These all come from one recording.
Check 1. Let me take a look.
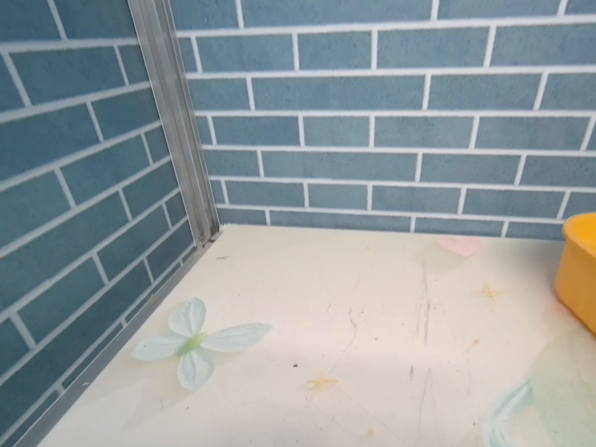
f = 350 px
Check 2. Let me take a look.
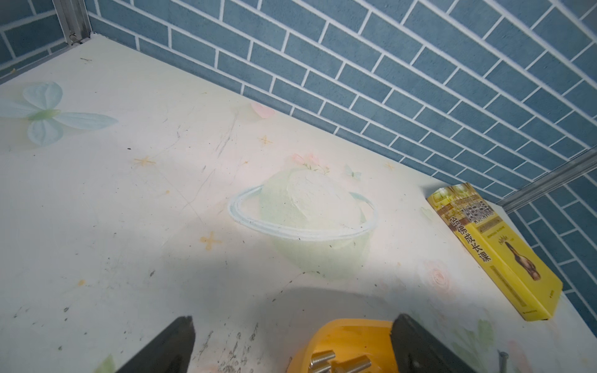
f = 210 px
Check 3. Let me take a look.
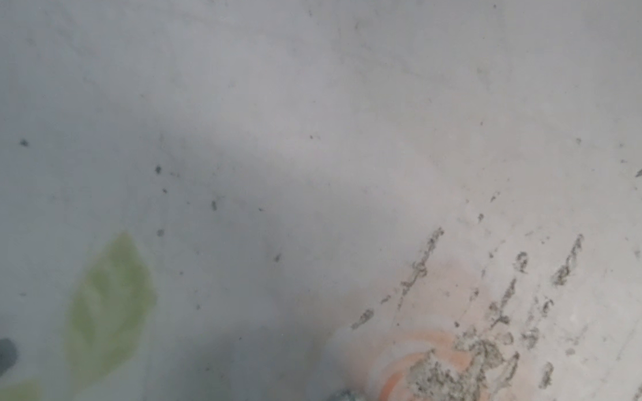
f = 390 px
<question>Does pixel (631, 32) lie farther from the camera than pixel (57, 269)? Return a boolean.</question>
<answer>True</answer>
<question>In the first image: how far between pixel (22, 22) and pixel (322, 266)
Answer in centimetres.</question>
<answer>Around 32.0cm, point to point.</answer>
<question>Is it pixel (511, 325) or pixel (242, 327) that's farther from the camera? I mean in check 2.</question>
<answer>Probably pixel (511, 325).</answer>
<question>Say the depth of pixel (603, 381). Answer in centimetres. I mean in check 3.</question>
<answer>That's 10.0cm.</answer>
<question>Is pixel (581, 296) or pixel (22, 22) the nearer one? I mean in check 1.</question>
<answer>I'd say pixel (581, 296).</answer>
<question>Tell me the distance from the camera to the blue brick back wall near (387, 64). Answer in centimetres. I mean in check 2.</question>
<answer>It's 42.9cm away.</answer>
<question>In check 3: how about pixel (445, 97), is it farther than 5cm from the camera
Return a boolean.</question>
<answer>True</answer>
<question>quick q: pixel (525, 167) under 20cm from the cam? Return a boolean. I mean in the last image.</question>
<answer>True</answer>
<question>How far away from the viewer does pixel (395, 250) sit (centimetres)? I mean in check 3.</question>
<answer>About 9.9cm from the camera.</answer>
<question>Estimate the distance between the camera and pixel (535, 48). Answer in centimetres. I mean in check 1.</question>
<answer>About 36.5cm.</answer>
